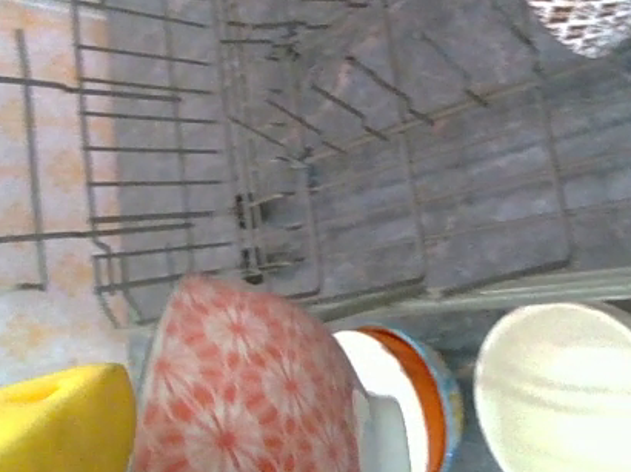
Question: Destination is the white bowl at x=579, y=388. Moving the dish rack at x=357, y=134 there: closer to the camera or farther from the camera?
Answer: closer

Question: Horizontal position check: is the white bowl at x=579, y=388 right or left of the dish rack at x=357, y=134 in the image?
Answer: right

